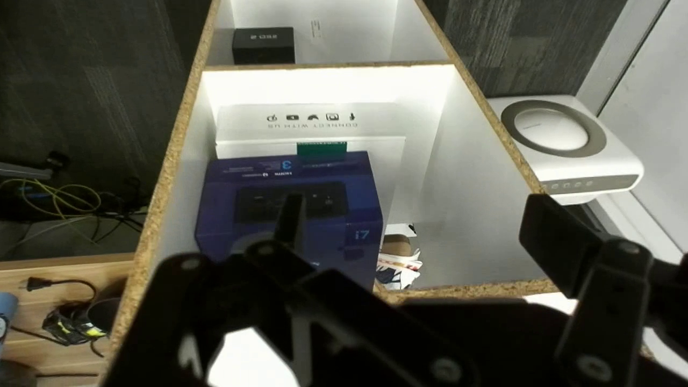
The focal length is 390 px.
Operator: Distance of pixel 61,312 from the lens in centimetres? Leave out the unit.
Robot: 78.8
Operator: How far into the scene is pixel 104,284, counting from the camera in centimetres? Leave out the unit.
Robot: 74.9
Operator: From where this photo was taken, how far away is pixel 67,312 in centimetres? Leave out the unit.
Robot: 79.3
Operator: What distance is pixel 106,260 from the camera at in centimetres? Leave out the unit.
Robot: 71.4
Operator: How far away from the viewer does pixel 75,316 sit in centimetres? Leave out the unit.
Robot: 78.8
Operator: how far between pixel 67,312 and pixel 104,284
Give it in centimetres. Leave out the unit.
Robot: 12.7
